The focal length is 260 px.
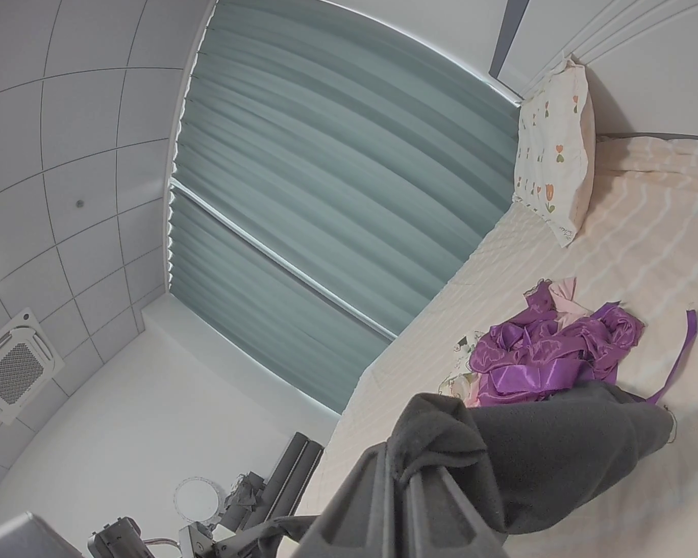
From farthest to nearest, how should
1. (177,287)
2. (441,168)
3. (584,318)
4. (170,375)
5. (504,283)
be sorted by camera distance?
(177,287) → (170,375) → (441,168) → (504,283) → (584,318)

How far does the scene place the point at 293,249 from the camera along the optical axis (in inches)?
84.10

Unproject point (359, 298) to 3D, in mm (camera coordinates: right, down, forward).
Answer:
(85, 151, 2104)

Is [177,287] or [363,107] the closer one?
[363,107]

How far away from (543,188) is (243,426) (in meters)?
3.40

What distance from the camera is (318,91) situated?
1510mm

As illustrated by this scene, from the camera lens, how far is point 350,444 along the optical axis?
44.53 inches

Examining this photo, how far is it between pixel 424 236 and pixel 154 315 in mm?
3256

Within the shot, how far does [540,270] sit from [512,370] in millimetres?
379

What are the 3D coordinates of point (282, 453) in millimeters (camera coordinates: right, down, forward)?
(-773, 1850, 2492)

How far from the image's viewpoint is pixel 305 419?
285.3 cm

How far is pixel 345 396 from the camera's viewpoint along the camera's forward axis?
2819 mm

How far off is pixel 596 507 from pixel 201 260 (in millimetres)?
3146

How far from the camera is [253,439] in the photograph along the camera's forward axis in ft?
8.74

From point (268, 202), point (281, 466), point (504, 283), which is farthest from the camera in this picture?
point (281, 466)

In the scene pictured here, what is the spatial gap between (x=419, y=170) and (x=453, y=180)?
0.706 feet

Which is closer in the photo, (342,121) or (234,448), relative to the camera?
(342,121)

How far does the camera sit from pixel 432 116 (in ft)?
4.39

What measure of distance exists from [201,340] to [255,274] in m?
1.33

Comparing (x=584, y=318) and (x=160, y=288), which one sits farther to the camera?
(x=160, y=288)

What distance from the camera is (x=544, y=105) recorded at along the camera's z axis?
0.52 metres

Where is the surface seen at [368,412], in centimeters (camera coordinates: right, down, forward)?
(8.4, 65.8, 120.5)

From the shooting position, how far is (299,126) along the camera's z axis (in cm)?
166.0
